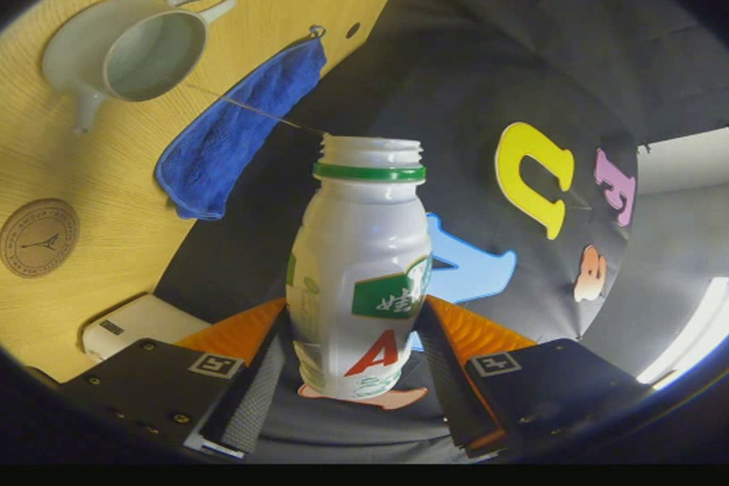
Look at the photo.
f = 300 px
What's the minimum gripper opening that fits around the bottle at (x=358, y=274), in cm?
Approximately 5.4 cm.
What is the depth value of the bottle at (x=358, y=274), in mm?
97 mm or so.
